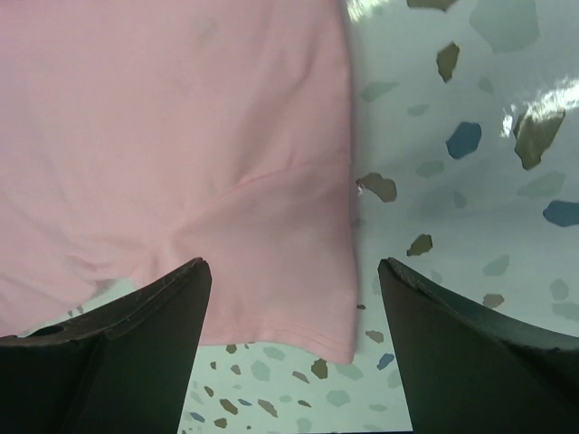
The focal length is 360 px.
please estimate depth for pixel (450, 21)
Around 5.1 inches.
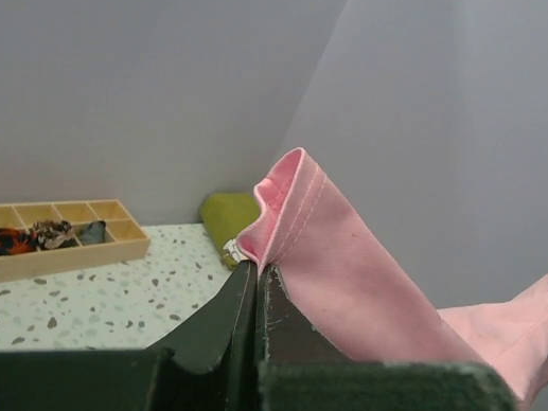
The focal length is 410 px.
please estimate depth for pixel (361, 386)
Around 1.3 inches.
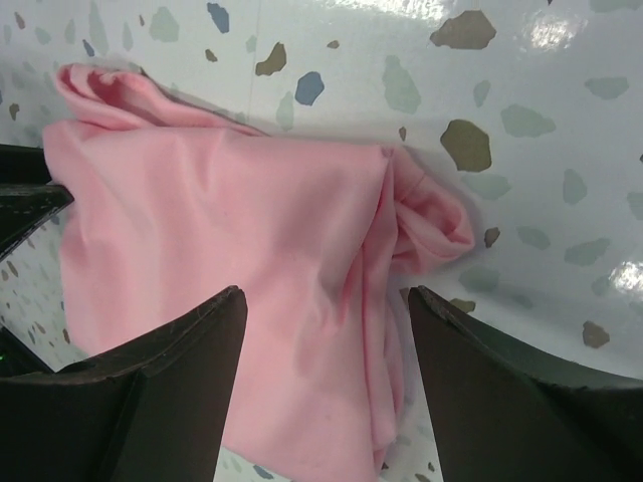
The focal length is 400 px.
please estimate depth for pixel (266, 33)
Around 6.7 inches.
